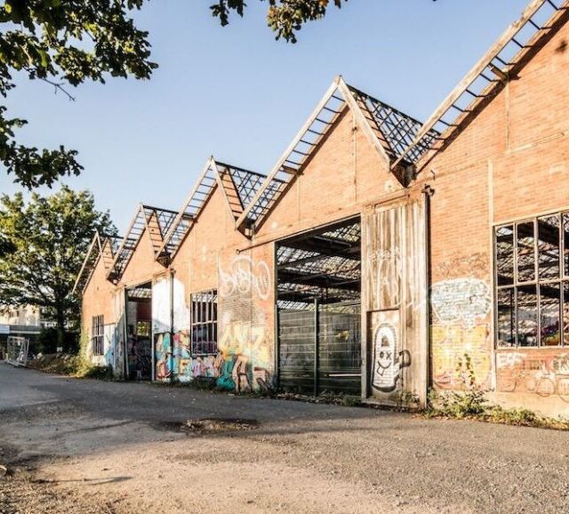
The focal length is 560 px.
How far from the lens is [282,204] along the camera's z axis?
51.7 feet

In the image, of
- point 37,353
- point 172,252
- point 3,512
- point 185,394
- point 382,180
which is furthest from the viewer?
point 37,353

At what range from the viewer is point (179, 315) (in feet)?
67.8

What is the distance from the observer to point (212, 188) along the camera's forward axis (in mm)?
19031

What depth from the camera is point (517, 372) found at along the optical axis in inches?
388

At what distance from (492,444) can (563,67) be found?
6.74 metres

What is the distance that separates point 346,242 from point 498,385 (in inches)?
331

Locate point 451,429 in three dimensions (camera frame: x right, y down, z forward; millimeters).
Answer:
(2637, 2735, 8820)

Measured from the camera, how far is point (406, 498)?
16.1 ft

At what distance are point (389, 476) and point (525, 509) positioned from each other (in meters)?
1.44

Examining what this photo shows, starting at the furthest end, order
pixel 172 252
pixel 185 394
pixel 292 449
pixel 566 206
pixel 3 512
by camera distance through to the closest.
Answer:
pixel 172 252 > pixel 185 394 > pixel 566 206 > pixel 292 449 > pixel 3 512

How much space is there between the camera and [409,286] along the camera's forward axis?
1190 centimetres

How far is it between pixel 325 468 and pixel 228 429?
3.29 m

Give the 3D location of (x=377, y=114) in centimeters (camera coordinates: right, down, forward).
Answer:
(229, -352, 1374)

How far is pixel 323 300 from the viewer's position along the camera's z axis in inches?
1126

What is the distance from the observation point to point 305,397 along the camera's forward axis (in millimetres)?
14352

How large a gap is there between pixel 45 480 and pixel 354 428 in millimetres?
4810

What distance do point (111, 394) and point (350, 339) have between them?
744 cm

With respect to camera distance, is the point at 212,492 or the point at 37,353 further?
the point at 37,353

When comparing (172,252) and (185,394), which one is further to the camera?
(172,252)

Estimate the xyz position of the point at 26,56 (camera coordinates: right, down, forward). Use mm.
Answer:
(-2477, -1922, 5348)

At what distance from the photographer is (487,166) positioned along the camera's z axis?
424 inches
